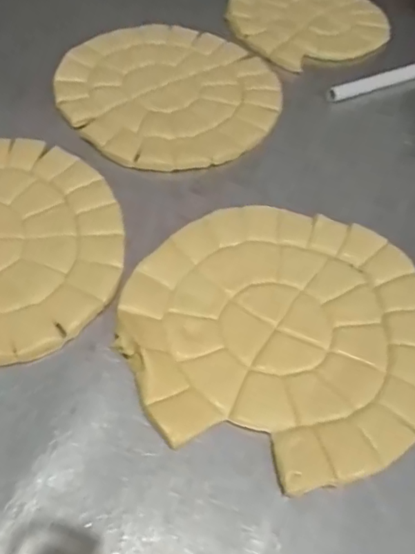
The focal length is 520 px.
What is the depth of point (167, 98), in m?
0.720
